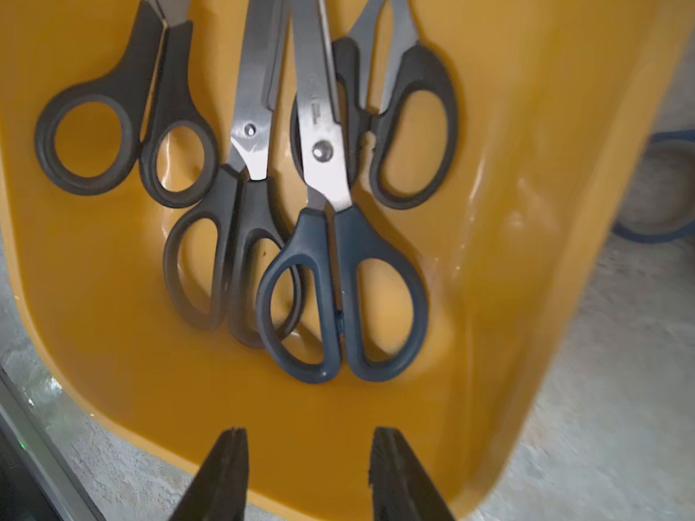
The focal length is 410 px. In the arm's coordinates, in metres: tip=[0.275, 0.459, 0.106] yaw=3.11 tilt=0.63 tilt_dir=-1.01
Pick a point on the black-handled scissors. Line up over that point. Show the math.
Black-handled scissors: at (154, 52)
Spot straight below the gripper: (384, 350)
Offset right in the image: about -0.081 m
Offset up in the image: about 0.107 m
Image right, in the arm's axes = (cos(yaw), sin(yaw)) = (cos(3.11), sin(3.11)) = (-1.000, 0.032)
Image up, in the arm's axes = (-sin(yaw), cos(yaw)) = (-0.032, -1.000)
Move = offset right * image right + offset up * image up = -0.081 * (-1.000, 0.032) + 0.107 * (-0.032, -1.000) = (0.078, -0.110) m
Goal = tip + move = (0.275, 0.459) + (0.078, -0.110) = (0.353, 0.349) m
Distance to move = sqrt(0.078^2 + (-0.110)^2) = 0.135 m
Lined up already (within 0.02 m)? 0.135 >= 0.02, so no
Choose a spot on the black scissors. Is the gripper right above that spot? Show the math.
Black scissors: at (239, 199)
Spot straight below the gripper: (384, 350)
Offset right in the image: about -0.057 m
Offset up in the image: about 0.055 m
Image right, in the arm's axes = (cos(yaw), sin(yaw)) = (cos(3.11), sin(3.11)) = (-1.000, 0.032)
Image up, in the arm's axes = (-sin(yaw), cos(yaw)) = (-0.032, -1.000)
Move = offset right * image right + offset up * image up = -0.057 * (-1.000, 0.032) + 0.055 * (-0.032, -1.000) = (0.055, -0.057) m
Goal = tip + move = (0.275, 0.459) + (0.055, -0.057) = (0.330, 0.402) m
Distance to move = sqrt(0.055^2 + (-0.057)^2) = 0.079 m
Lined up (within 0.02 m)? 0.079 >= 0.02, so no
